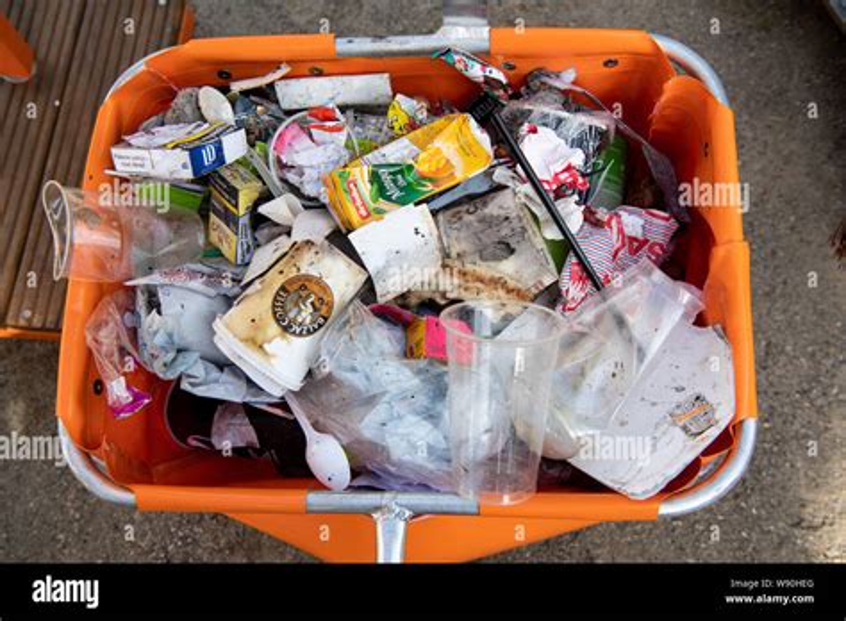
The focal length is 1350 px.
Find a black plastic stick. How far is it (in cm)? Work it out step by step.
Location: (493, 116)
Edges: (481, 97), (602, 288)
Apparent size = sqrt((602 - 481)^2 + (288 - 97)^2) = 226 px
True size: about 17.2 cm
Depth = focal length * true size / apparent size = 1350 * 17.2 / 226 = 102.7 cm
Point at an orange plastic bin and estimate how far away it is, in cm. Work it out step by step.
Location: (416, 514)
Edges: (74, 471), (732, 145)
Apparent size = sqrt((732 - 74)^2 + (471 - 145)^2) = 734 px
True size: about 55.3 cm
Depth = focal length * true size / apparent size = 1350 * 55.3 / 734 = 101.7 cm
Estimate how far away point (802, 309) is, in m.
1.21
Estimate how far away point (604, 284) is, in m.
1.00
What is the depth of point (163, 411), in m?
1.06
